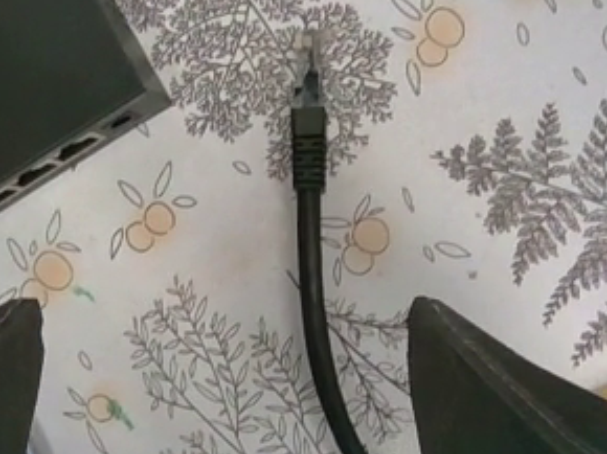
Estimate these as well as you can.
**Question:** In this picture, how far from the camera is the point at 338,91?
**Answer:** around 0.230 meters

**Question:** Work out how far the point at 166,398 is from the camera's viewpoint.
**Answer:** around 0.236 meters

**Question:** Let me know the depth of the point at 601,220.
**Answer:** around 0.221 meters

**Question:** What's the range from the camera to the point at 36,218?
**Answer:** around 0.243 meters

**Question:** The point at 444,95 — depth?
**Answer:** around 0.227 meters

**Question:** depth of the point at 522,105
**Answer:** around 0.224 meters

